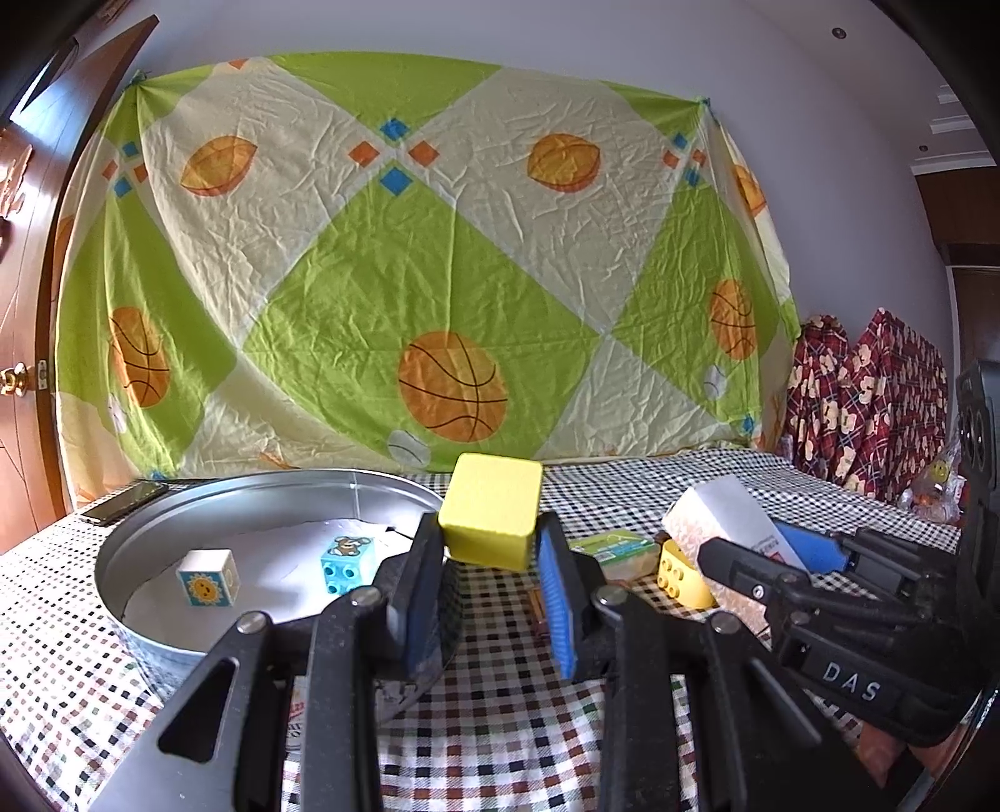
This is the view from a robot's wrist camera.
For the yellow block at 487,514, the width is 0.03 m.
Between the yellow block at 487,514 and the light blue cube at 349,559, the nearer to the camera turns out to be the yellow block.
The estimated distance from the yellow block at 487,514 to the light blue cube at 349,559 is 0.17 m.
